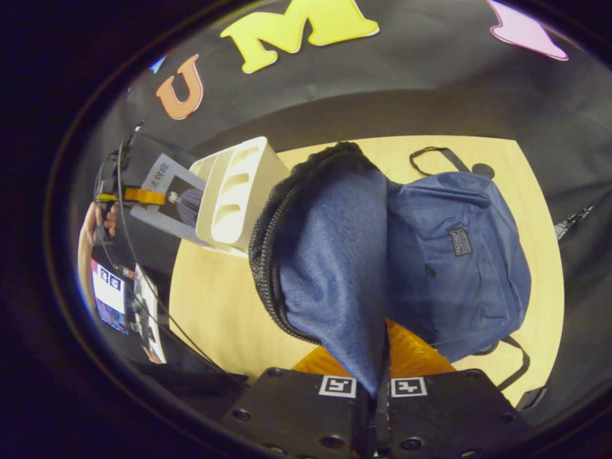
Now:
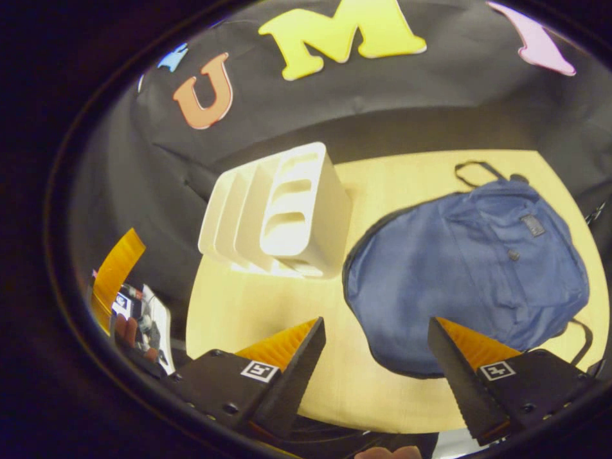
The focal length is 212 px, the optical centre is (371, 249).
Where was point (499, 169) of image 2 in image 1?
[463, 157]
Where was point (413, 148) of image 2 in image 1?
[372, 133]
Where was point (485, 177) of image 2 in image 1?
[444, 165]
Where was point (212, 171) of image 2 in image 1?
[193, 154]
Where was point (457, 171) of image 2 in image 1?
[413, 158]
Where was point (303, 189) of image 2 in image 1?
[246, 182]
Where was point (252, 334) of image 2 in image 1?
[215, 307]
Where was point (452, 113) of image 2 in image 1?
[408, 97]
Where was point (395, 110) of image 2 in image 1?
[347, 96]
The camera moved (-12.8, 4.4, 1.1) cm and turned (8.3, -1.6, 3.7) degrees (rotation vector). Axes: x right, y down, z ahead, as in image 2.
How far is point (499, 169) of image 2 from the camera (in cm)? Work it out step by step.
Same point in image 1: (463, 157)
Lens distortion: too large to triangulate
Estimated depth ~ 47.8 cm
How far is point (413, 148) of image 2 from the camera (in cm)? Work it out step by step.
Same point in image 1: (372, 133)
Lens distortion: too large to triangulate
Estimated depth ~ 55.4 cm
